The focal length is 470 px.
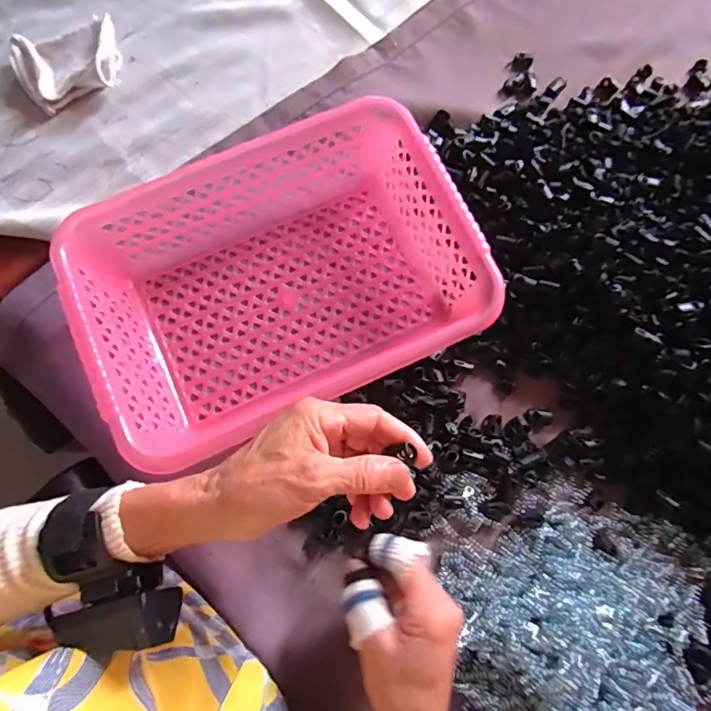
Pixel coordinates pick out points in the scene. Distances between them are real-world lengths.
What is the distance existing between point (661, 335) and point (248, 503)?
1.137 feet

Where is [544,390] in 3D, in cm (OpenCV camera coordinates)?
(17.0, 3.2, 42.1)

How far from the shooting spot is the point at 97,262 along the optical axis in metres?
0.395

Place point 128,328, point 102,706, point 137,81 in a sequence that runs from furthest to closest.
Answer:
point 137,81 > point 128,328 > point 102,706

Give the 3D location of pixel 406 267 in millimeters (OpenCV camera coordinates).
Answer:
(48, -83, 441)

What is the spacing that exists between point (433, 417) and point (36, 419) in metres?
0.543

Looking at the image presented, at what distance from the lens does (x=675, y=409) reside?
37.1 cm

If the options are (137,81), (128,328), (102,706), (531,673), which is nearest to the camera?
(102,706)

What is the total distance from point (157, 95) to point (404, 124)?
0.891 feet

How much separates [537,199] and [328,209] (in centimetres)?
19.2

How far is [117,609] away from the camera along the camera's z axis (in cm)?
26.5

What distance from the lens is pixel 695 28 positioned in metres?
0.501

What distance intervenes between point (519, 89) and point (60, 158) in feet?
1.540

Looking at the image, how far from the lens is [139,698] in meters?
0.277

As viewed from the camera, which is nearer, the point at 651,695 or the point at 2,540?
the point at 2,540

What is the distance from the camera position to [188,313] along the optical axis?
429 millimetres

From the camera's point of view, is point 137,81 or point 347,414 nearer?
point 347,414

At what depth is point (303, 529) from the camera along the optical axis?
388 mm

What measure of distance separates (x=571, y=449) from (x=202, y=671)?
0.331 metres

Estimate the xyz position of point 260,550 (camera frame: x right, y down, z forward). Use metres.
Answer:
(-0.078, 0.159, 0.381)

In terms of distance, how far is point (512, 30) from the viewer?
1.636 ft

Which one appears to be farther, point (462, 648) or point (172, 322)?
point (172, 322)

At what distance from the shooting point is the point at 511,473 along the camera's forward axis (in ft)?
1.283
